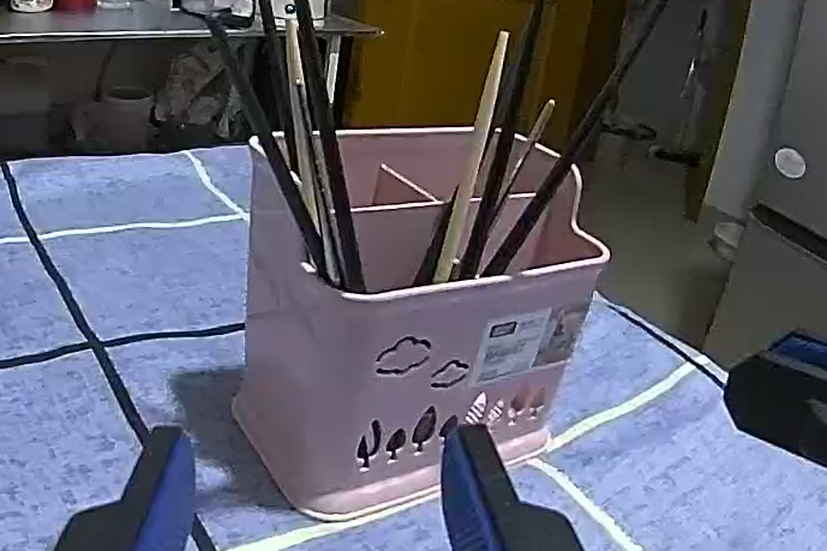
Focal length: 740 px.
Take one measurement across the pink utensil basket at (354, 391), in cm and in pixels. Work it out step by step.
Real size ≈ 17.7 cm
Edges: (408, 499), (436, 129)
Apparent size = sqrt((436 - 408)^2 + (499 - 129)^2) = 371 px
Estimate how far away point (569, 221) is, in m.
0.342
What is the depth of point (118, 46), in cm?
162.4
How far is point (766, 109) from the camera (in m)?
2.543
